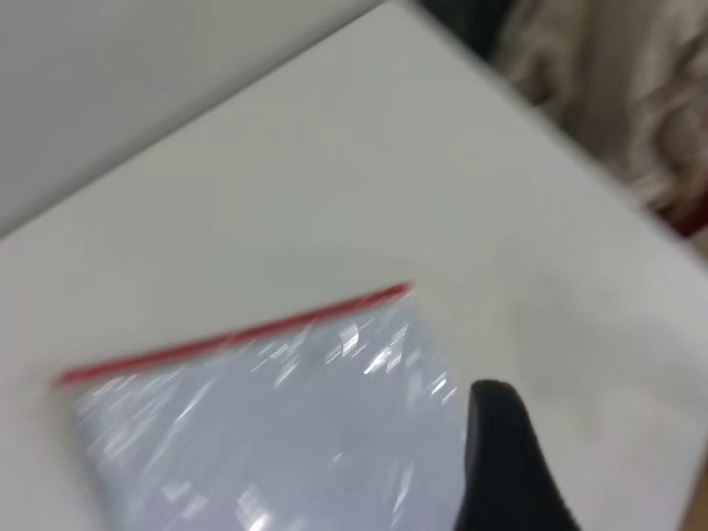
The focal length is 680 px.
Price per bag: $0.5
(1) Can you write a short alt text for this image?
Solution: A clear plastic bag with a red strip along its top lies on a white surface, with a dark gripper tip beside it.
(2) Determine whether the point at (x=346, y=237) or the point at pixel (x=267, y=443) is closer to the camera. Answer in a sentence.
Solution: Of the point at (x=346, y=237) and the point at pixel (x=267, y=443), the camera is closer to the point at pixel (x=267, y=443).
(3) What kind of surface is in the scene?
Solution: It is a plain, flat, white or off-white surface with a straight edge.
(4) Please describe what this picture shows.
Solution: A blurry close-up shows a shiny, see-through bag with a red top edge on a pale flat surface, a black finger-like tip near it, and some out-of-focus beige and dark items in the upper right corner.
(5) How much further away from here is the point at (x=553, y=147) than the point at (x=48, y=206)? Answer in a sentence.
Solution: Relative to the camera, the point at (x=553, y=147) is deeper than the point at (x=48, y=206) by 21.4 cm.
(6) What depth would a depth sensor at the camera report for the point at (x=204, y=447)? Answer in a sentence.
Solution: The camera's distance to the point at (x=204, y=447) comes out to 50.2 cm.
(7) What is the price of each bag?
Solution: $0.5 per bag
